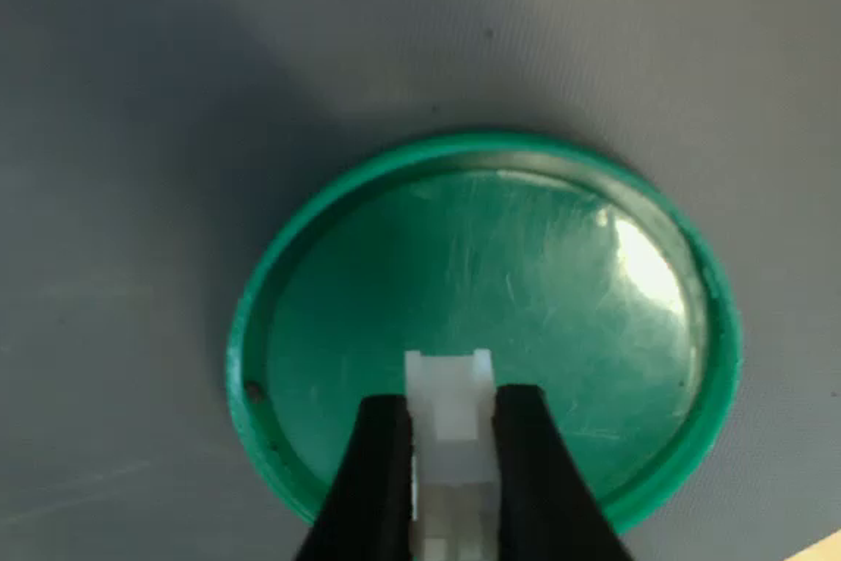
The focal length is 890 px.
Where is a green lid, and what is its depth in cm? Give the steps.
Location: (554, 290)
Opposite edges: (232, 320), (741, 339)
Apparent size = √((741 − 232)² + (339 − 320)²) = 509 px
True size ≈ 8.8 cm
Depth = focal length × true size / apparent size = 890 × 8.8 / 509 = 15.4 cm
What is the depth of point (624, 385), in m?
0.161
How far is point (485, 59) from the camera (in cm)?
13.9
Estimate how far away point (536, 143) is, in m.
0.141
